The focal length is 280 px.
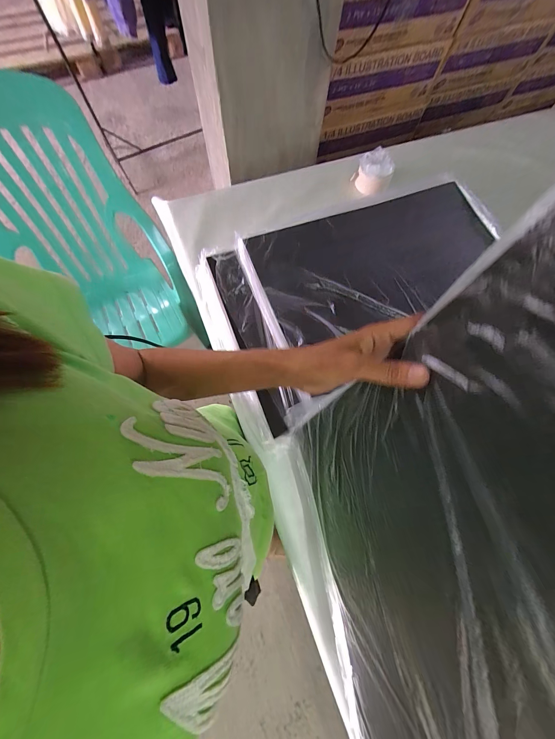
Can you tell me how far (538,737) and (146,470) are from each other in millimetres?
263

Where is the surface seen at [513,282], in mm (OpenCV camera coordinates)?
(128, -48, 153)

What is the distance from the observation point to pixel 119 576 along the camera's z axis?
0.498 feet

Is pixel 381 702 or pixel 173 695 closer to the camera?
pixel 173 695

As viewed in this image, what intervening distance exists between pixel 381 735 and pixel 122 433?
0.40m

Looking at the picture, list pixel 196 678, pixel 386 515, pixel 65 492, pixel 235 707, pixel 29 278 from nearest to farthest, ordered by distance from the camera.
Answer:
pixel 65 492, pixel 196 678, pixel 29 278, pixel 386 515, pixel 235 707

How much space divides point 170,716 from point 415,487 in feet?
0.72

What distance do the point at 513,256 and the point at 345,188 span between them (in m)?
0.70

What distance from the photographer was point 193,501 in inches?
8.20

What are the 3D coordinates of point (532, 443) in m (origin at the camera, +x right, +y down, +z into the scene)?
(0.135, 0.039, 0.148)

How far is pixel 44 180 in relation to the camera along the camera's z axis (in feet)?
3.50

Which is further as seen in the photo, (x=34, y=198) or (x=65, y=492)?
(x=34, y=198)

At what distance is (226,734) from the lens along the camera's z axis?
3.475 feet

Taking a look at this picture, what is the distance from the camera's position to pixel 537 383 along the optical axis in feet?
0.47

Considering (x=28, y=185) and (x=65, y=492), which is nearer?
(x=65, y=492)

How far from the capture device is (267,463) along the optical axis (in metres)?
0.48

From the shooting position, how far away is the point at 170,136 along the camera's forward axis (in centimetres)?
216.4

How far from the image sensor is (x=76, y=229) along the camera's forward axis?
120.2 centimetres

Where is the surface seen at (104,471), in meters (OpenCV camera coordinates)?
(-0.100, 0.059, 0.163)

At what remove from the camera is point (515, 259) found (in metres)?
0.15

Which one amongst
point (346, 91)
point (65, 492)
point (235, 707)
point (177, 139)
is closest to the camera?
point (65, 492)

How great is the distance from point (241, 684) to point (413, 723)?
1291 millimetres

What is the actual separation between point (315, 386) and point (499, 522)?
0.16 meters
